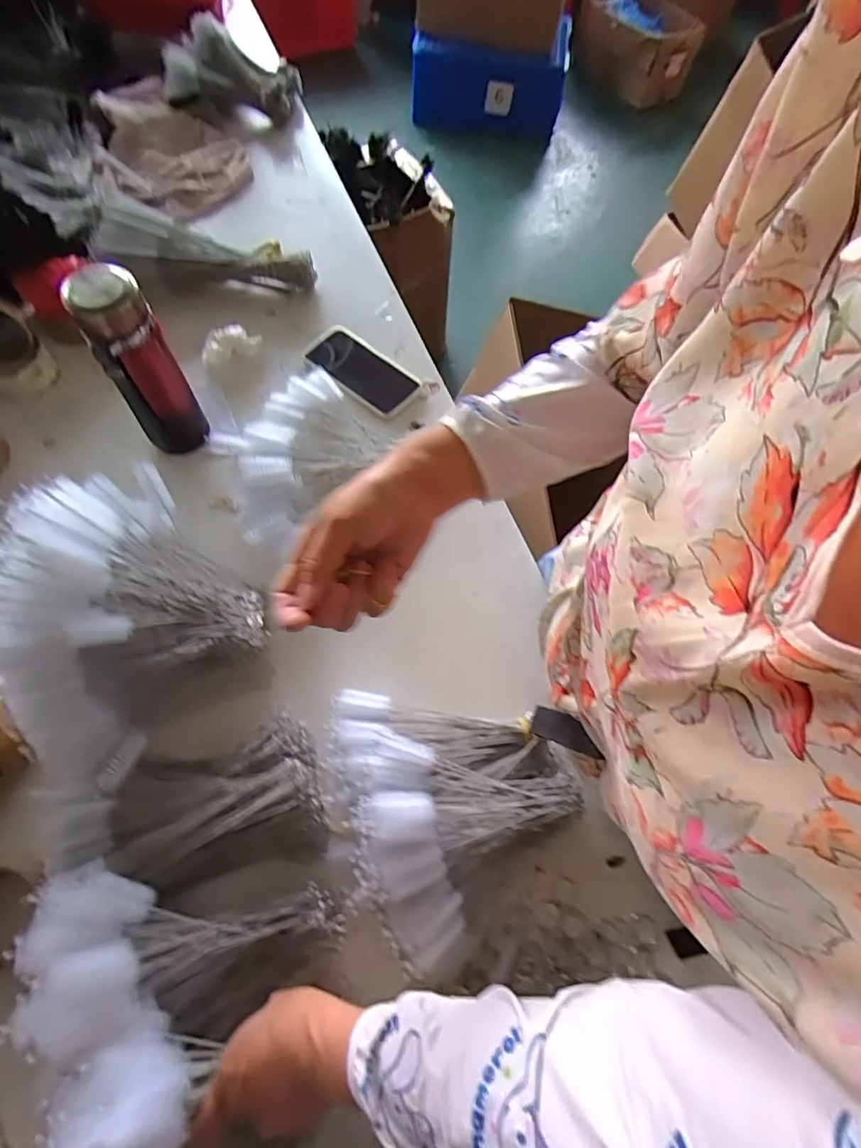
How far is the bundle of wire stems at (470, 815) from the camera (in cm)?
49.7
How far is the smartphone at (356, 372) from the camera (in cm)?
74.7
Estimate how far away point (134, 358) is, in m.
0.562
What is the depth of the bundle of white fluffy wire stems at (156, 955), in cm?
41.2
